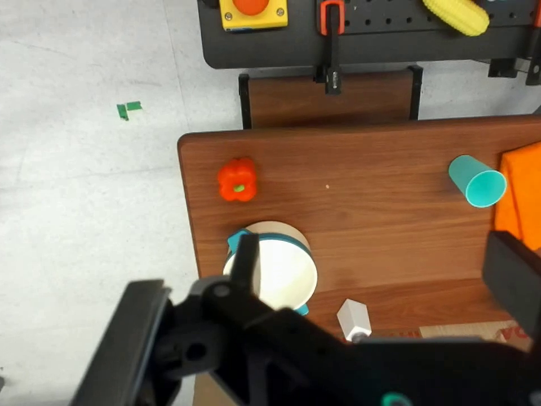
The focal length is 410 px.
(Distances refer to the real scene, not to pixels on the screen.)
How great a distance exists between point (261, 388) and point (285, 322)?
18mm

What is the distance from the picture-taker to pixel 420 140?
1.770 feet

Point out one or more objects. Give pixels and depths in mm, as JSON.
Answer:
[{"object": "brown wooden counter", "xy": [384, 220], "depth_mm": 599}, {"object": "small blue plastic cup", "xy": [478, 181], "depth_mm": 498}, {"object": "round cream bowl", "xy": [286, 272], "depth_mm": 577}]

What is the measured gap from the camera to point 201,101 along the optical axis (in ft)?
4.181

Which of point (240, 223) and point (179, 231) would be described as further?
point (179, 231)

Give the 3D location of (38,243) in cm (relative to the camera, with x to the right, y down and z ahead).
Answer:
(-80.5, 14.1, 150.8)

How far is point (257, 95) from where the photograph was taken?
1.173 metres

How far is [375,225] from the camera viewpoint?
0.604m

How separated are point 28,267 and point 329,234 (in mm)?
1357

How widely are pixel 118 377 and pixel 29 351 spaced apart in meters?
2.008

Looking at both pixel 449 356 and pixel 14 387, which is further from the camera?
pixel 14 387

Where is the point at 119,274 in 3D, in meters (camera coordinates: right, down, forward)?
(-0.558, 0.265, 1.581)

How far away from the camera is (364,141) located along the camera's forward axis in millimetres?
536

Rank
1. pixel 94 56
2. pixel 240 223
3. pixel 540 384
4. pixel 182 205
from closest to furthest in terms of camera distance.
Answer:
1. pixel 540 384
2. pixel 240 223
3. pixel 94 56
4. pixel 182 205

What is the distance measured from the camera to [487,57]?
1.733 ft

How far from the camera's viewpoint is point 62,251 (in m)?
1.526

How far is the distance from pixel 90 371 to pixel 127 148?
1340mm

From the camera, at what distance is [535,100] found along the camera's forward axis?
1.305 m
